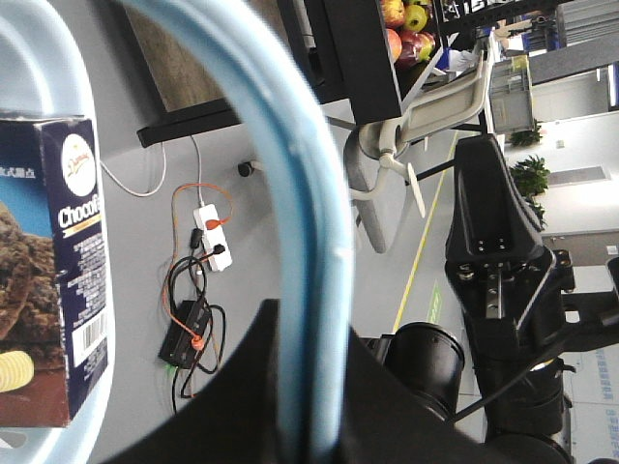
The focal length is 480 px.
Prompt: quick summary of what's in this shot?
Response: A light blue curved band crosses the view in front of a cookie box on the left, with a power strip and cables on the grey floor, a black robot arm on the right and apples near the top.

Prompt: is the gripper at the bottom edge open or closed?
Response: can't tell, too dark and blurred

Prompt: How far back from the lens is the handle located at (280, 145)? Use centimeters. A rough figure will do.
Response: 8

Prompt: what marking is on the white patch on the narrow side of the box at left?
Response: a barcode

